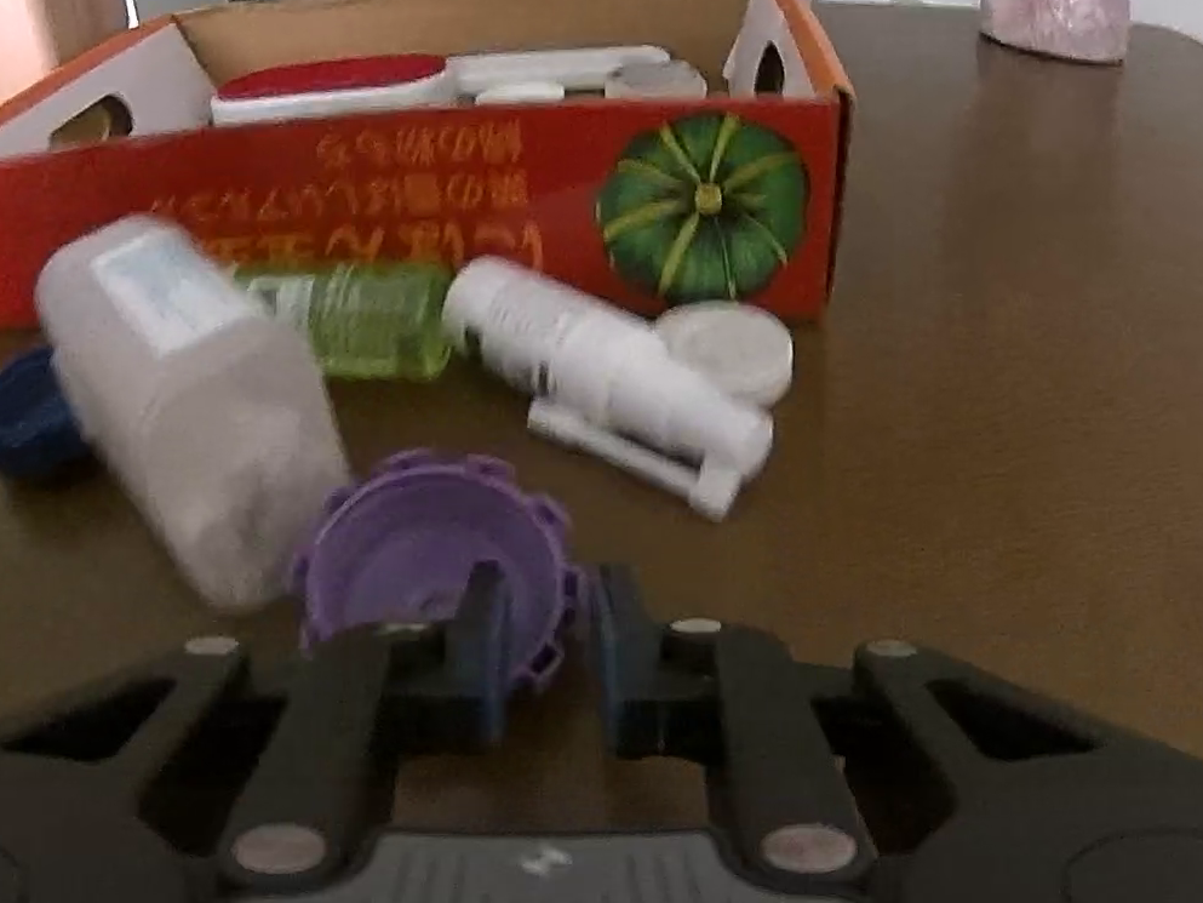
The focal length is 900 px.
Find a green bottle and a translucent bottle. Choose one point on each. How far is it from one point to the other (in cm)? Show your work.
Green bottle: at (362, 316), depth: about 24.3 cm
Translucent bottle: at (194, 394), depth: about 15.8 cm
Gap in the image plane: about 2.4 cm
Depth gap = 24.3 - 15.8 = 8.5 cm
Straight-line distance = sqrt(gap in the image plane^2 + depth gap^2) = sqrt(2.4^2 + 8.5^2) = 8.8 cm
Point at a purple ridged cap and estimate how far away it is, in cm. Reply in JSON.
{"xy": [425, 563], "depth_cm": 15.0}
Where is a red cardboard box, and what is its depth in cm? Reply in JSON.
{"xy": [425, 212], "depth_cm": 25.2}
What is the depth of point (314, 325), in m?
0.243
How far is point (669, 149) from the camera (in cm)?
23.2
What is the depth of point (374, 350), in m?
0.247
